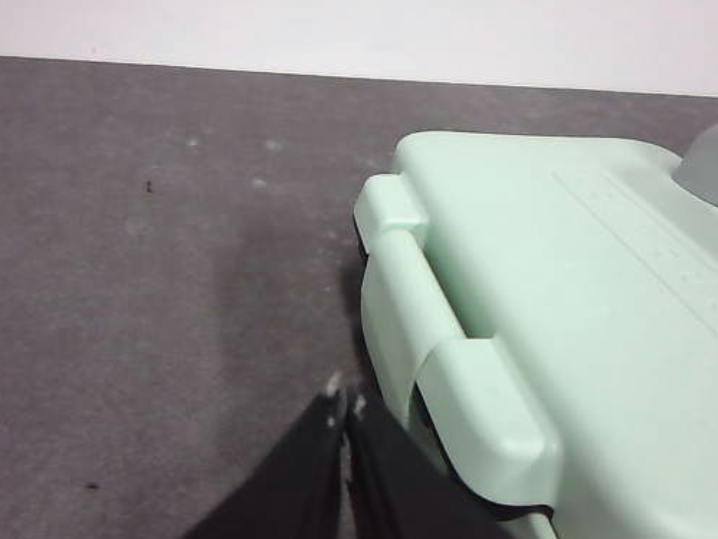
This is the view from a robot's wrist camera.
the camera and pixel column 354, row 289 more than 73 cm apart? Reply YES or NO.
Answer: NO
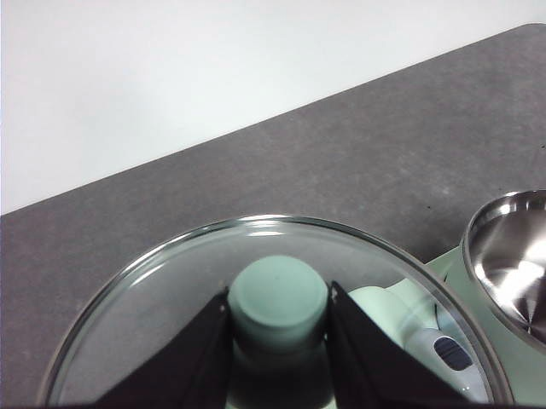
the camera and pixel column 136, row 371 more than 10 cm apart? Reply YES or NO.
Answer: NO
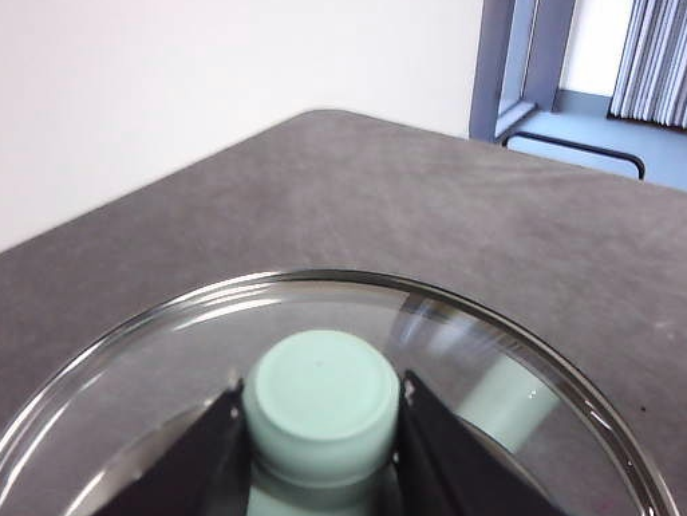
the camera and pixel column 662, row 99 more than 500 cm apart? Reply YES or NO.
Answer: NO
